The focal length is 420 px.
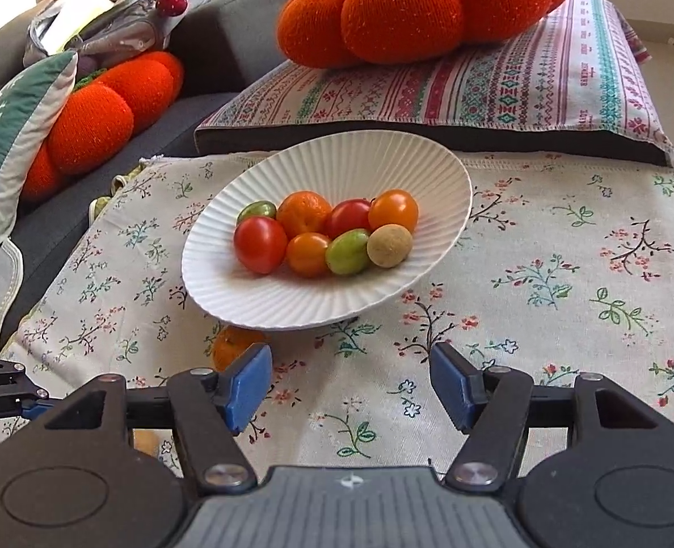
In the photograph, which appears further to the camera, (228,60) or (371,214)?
(228,60)

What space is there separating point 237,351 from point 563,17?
22.72 inches

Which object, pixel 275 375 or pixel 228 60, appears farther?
pixel 228 60

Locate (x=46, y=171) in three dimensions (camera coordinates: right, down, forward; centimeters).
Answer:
(-43.7, -14.7, 51.0)

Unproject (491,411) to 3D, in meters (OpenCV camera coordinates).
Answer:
(0.031, 0.028, 0.078)

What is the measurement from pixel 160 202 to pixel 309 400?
1.102 feet

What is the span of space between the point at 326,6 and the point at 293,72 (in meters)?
0.158

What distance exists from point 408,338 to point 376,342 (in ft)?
0.063

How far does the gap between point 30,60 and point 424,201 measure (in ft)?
2.884

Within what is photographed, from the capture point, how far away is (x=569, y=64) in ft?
1.028

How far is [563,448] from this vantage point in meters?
0.169

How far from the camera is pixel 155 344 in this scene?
1.001 ft

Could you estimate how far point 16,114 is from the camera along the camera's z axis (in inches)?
16.69

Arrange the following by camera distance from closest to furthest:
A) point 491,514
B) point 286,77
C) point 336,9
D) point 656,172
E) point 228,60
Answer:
point 491,514, point 656,172, point 336,9, point 286,77, point 228,60

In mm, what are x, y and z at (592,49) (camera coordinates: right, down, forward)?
(268, -233, 337)

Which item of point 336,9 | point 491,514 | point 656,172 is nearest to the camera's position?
point 491,514

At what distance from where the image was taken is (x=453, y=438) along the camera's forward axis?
0.194 metres

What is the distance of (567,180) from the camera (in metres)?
0.293

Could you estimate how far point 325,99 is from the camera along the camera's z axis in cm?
43.4

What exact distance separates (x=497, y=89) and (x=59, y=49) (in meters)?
0.919

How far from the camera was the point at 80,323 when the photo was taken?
14.13 inches

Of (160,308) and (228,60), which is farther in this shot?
(228,60)

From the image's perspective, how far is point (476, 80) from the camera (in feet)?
1.133
